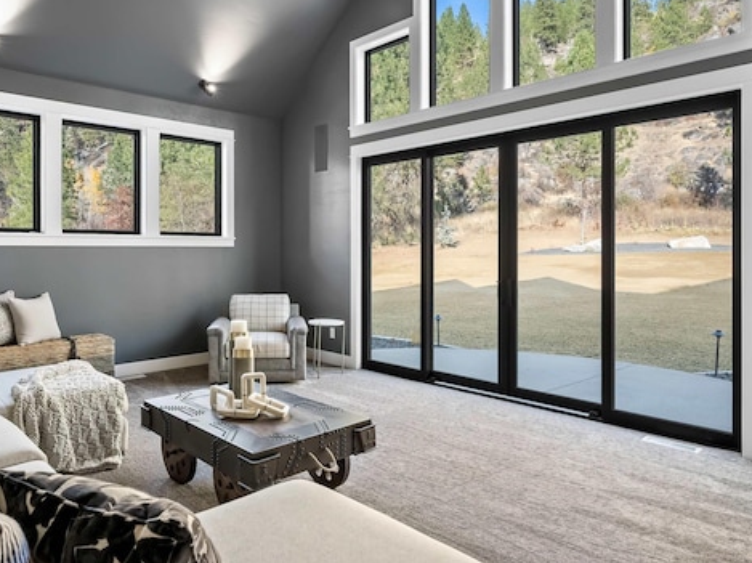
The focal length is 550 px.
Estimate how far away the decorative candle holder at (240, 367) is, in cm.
290.4
